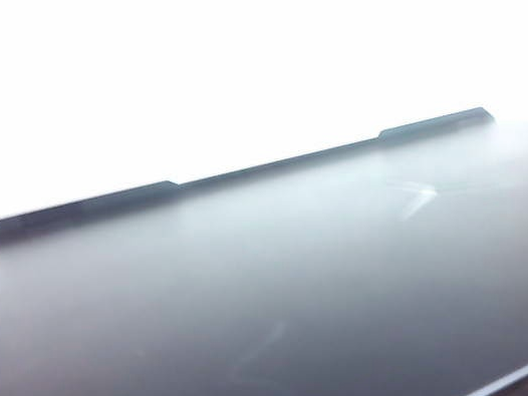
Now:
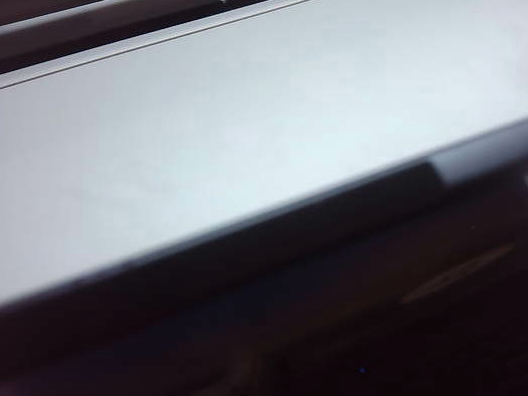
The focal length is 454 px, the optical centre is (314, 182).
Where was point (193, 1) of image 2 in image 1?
out of view
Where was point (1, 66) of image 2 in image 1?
out of view
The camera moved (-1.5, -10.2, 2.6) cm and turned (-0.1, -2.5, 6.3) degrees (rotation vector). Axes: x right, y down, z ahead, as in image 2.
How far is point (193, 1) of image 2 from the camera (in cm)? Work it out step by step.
Match in image 1: out of view, so can't triangulate
Estimated depth ≈ 44.9 cm
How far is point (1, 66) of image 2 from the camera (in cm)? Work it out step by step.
Match in image 1: out of view, so can't triangulate
Estimated depth ≈ 38.1 cm
